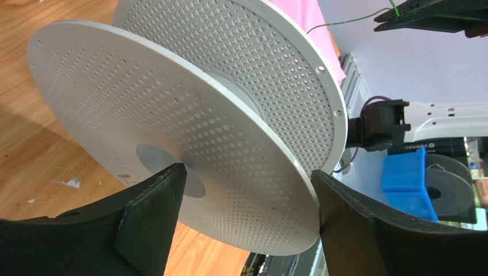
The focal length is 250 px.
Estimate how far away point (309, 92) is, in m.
0.14
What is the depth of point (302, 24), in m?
0.47
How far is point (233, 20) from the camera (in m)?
0.14
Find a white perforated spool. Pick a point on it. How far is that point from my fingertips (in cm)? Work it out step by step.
Where the fingertips would meet: pixel (247, 171), depth ≈ 14.9 cm
White perforated spool: pixel (137, 103), depth ≈ 11.6 cm
Ahead = object depth - fingertip depth = 11.6 - 14.9 = -3.3 cm
Right of the fingertips ≈ -5.1 cm
Down from the fingertips ≈ -3.6 cm
Total distance = √(ahead² + right² + down²) = √((-3.3)² + (-5.1)² + (-3.6)²) = 7.1 cm
